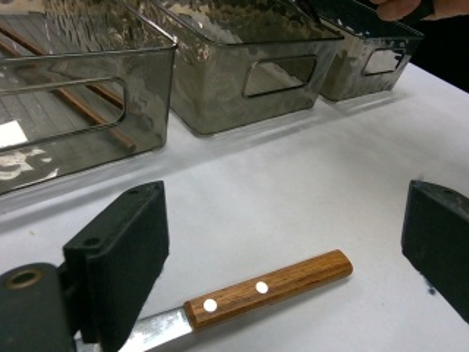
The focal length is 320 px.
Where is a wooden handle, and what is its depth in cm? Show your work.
Position in the image: (261, 291)
Edge pixels: (263, 274), (274, 303)
Size in pixels = √((274 − 263)² + (303 − 274)²) = 31 px
Real size ≈ 1.5 cm
Distance from the camera = focal length × real size ÷ size in pixels = 320 × 1.5 ÷ 31 = 15.5 cm
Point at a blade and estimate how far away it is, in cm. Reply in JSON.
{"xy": [160, 327], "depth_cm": 13.2}
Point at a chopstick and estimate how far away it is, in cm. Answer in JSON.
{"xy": [24, 41], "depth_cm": 25.2}
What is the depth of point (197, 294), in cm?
15.9
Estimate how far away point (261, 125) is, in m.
0.291
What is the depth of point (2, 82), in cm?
13.6
